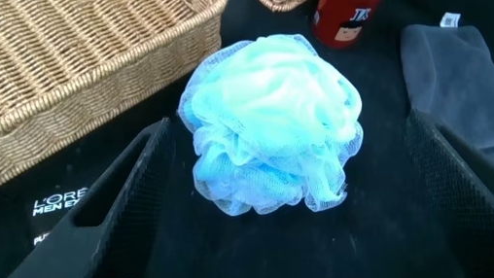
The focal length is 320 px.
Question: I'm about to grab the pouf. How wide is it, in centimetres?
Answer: ~12.7 cm.

